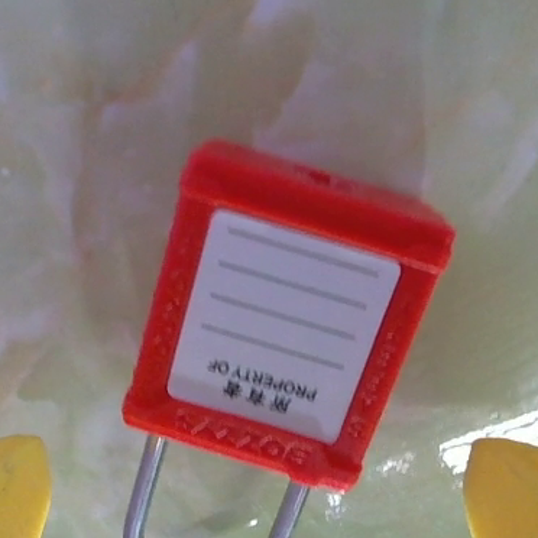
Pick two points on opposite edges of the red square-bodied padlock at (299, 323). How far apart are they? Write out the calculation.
Actual size: about 3.7 cm
Edges: (158, 281), (403, 355)
Size in the image = sqrt((403 - 158)^2 + (355 - 281)^2) = 256 px
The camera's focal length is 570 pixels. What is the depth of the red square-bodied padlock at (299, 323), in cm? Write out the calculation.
Depth = focal length * actual size / size in the image = 570 * 3.7 / 256 = 8.2 cm
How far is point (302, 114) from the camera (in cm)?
9.3
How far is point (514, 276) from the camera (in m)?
0.097
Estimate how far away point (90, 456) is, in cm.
11.5
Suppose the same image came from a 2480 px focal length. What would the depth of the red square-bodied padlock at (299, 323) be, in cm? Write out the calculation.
Depth = focal length * actual size / size in the image = 2480 * 3.7 / 256 = 35.8 cm
